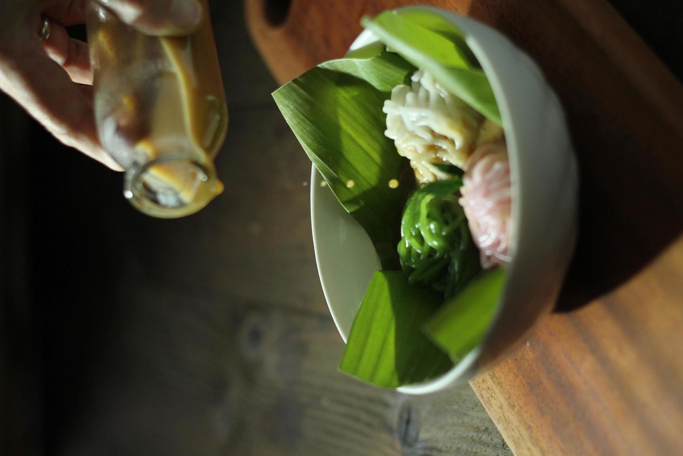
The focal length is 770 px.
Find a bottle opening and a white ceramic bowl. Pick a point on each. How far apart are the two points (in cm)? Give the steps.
Bottle opening: pixel (171, 186), depth: about 28.2 cm
White ceramic bowl: pixel (529, 206), depth: about 23.2 cm
Gap in the image plane: about 11.9 cm
Depth gap = 28.2 - 23.2 = 5.0 cm
Total distance = sqrt(gap in the image plane^2 + depth gap^2) = sqrt(11.9^2 + 5.0^2) = 12.9 cm
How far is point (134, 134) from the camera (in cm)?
27.2
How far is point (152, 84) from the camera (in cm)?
27.3
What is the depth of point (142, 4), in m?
0.27
